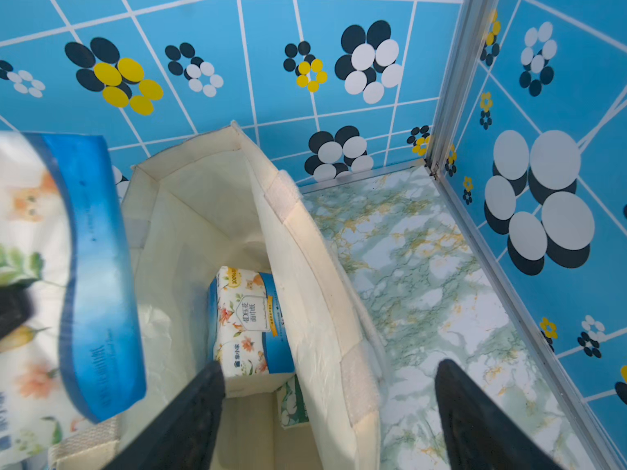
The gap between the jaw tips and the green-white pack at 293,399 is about 28.1 cm.
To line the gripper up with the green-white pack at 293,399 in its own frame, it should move 3.7 cm left and 24.0 cm down.
